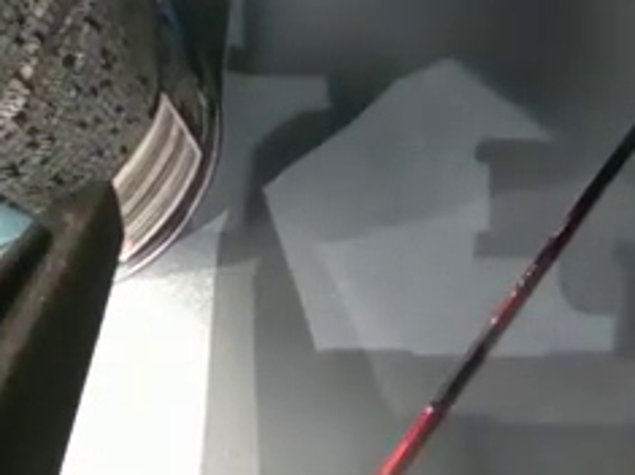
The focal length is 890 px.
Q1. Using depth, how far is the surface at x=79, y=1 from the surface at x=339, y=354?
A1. 98 mm.

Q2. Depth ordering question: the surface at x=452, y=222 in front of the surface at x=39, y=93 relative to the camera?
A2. No.

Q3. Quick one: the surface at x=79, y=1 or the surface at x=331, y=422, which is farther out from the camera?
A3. The surface at x=331, y=422.

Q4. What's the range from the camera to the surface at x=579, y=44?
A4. 190 mm.

